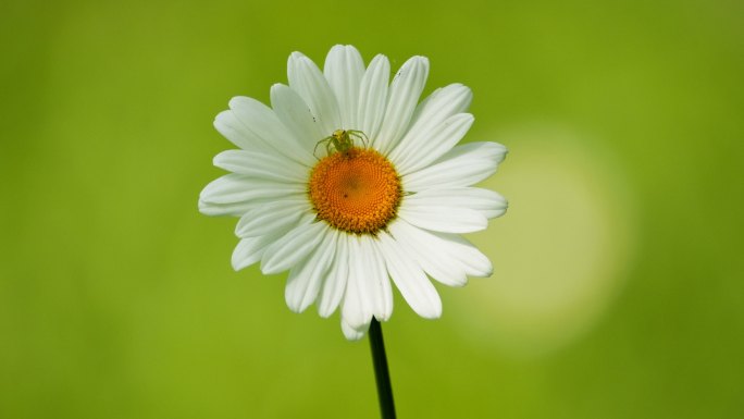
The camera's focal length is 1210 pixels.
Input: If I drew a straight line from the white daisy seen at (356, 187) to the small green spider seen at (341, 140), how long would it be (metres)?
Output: 0.008
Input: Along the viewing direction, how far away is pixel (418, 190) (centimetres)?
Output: 20.2
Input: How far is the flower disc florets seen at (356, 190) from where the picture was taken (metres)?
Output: 0.201
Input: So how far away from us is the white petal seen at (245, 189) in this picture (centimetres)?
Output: 19.1
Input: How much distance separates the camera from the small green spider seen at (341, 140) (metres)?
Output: 0.199
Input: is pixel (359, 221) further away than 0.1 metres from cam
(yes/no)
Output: Yes.
